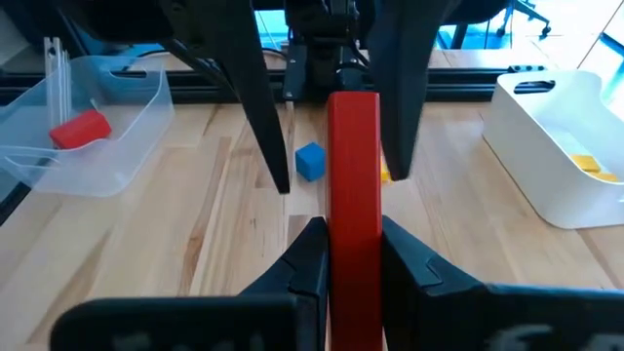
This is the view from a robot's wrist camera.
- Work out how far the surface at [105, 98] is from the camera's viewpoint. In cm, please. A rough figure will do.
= 48
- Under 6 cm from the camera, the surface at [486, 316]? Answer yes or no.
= yes
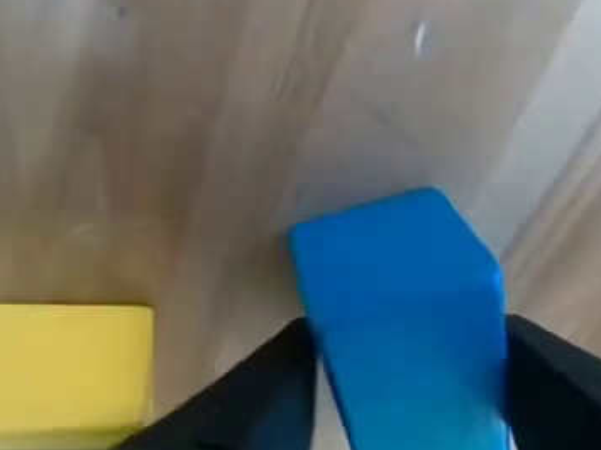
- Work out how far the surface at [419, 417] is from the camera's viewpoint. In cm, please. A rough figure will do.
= 9
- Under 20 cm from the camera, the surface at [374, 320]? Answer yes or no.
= yes
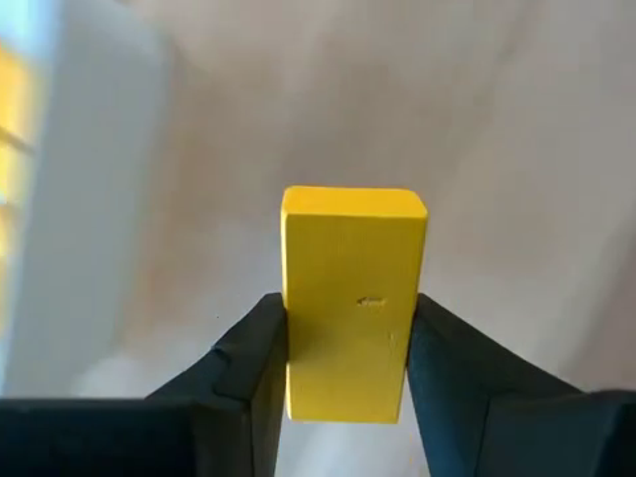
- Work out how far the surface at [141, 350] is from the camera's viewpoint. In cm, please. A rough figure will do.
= 22
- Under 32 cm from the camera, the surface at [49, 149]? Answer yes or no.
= yes
